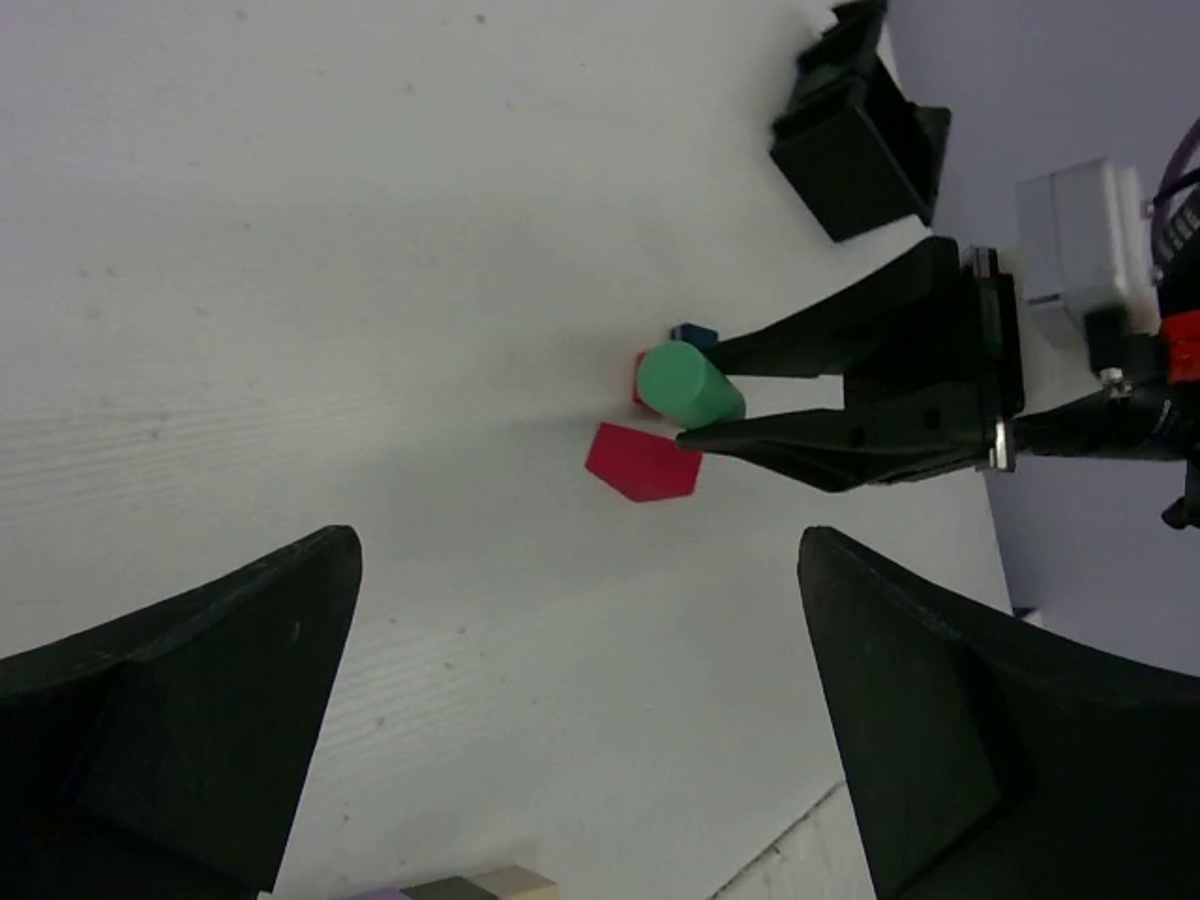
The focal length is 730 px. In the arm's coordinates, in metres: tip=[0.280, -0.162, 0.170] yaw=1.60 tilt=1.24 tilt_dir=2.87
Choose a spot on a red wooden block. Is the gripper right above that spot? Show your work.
Red wooden block: pixel (640, 464)
Where the gripper would land: (284, 617)
Offset right in the image ~ 0.168 m
Offset up in the image ~ 0.087 m
Image right, in the arm's axes = (cos(yaw), sin(yaw)) = (cos(1.60), sin(1.60)) = (-0.029, 1.000)
Image up, in the arm's axes = (-sin(yaw), cos(yaw)) = (-1.000, -0.029)
Move = offset right * image right + offset up * image up = 0.168 * (-0.029, 1.000) + 0.087 * (-1.000, -0.029) = (-0.092, 0.165) m
Goal = tip + move = (0.280, -0.162) + (-0.092, 0.165) = (0.188, 0.003) m
Length of the move = sqrt((-0.092)**2 + 0.165**2) = 0.189 m
Lined up (within 0.02 m)? 0.189 >= 0.02, so no
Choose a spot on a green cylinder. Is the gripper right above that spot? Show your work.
Green cylinder: pixel (685, 389)
Where the gripper would land: (284, 617)
Offset right in the image ~ 0.104 m
Offset up in the image ~ 0.086 m
Image right, in the arm's axes = (cos(yaw), sin(yaw)) = (cos(1.60), sin(1.60)) = (-0.029, 1.000)
Image up, in the arm's axes = (-sin(yaw), cos(yaw)) = (-1.000, -0.029)
Move = offset right * image right + offset up * image up = 0.104 * (-0.029, 1.000) + 0.086 * (-1.000, -0.029) = (-0.089, 0.102) m
Goal = tip + move = (0.280, -0.162) + (-0.089, 0.102) = (0.191, -0.060) m
Length of the move = sqrt((-0.089)**2 + 0.102**2) = 0.135 m
Lined up (within 0.02 m)? 0.135 >= 0.02, so no
